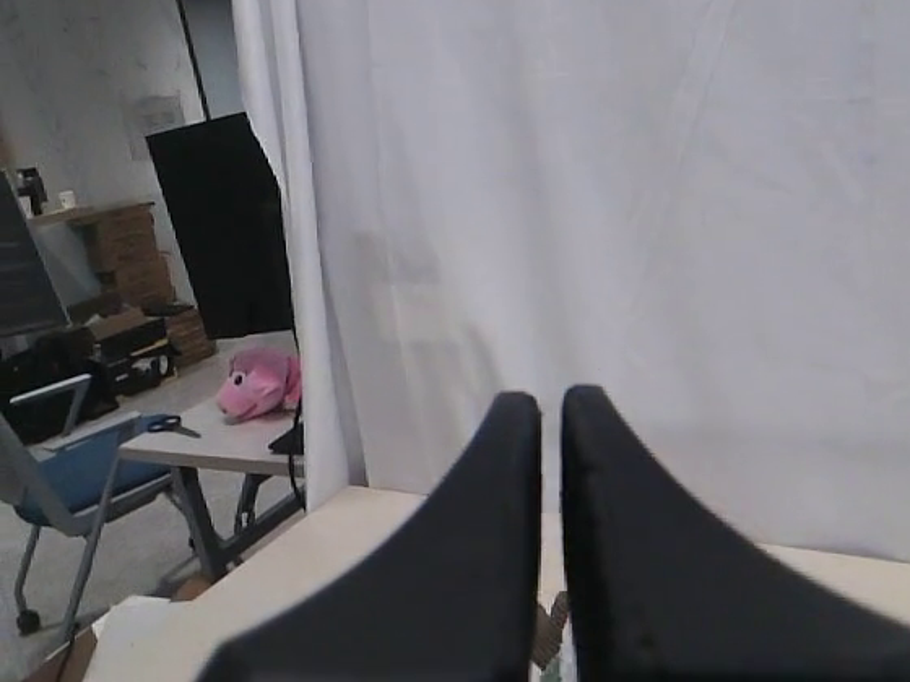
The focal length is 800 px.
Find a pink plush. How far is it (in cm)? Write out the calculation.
Pixel: (260, 382)
Edge pixels: (258, 348), (258, 418)
Apparent span = 418 - 348 = 70 px
True span ≈ 12.5 cm
Depth = focal length * true span / apparent span = 800 * 12.5 / 70 = 142.9 cm
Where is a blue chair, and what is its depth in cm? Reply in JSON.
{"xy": [83, 487], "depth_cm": 198.1}
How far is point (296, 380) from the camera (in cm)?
144.4
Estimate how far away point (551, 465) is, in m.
0.96
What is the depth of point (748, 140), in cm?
73.8
